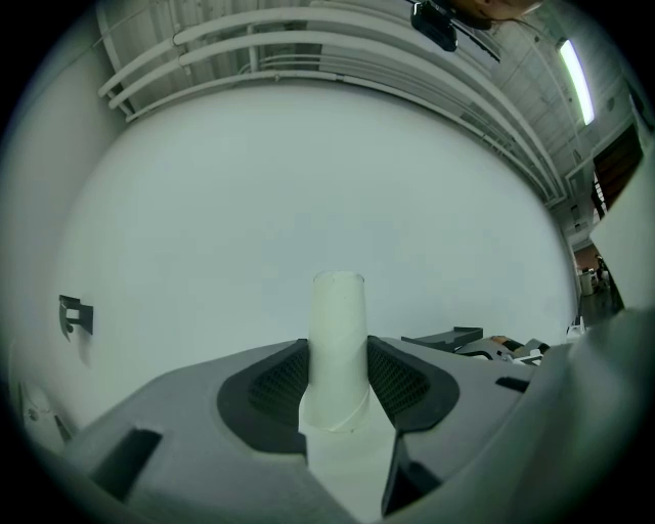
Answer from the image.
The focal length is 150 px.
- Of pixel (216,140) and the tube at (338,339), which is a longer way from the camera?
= pixel (216,140)
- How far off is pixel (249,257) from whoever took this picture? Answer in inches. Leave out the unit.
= 12.9
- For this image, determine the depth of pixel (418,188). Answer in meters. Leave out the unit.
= 0.483
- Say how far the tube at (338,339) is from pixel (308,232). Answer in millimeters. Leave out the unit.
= 295
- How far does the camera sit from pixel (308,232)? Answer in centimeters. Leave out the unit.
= 36.4
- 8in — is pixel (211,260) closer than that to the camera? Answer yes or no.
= No
